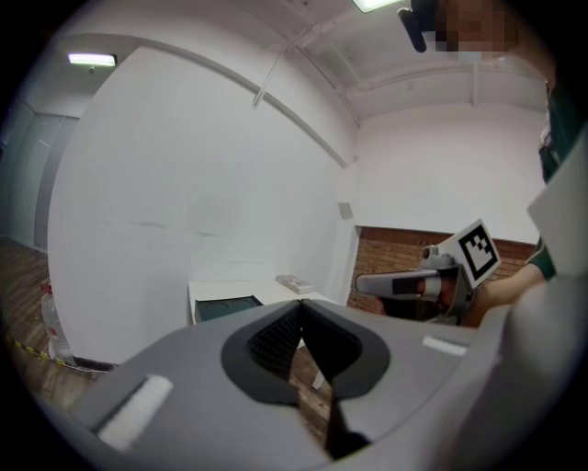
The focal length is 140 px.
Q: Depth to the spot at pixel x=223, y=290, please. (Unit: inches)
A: About 27.0 in.
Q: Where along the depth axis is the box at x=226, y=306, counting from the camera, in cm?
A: About 43.3 cm.
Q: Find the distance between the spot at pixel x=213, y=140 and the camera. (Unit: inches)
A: About 25.1 in.
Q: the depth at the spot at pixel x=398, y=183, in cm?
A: About 124.9 cm.
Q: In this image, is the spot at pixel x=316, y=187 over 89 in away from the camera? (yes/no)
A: No.
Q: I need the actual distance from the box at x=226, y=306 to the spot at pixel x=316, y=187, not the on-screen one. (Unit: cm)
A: About 117.0 cm.
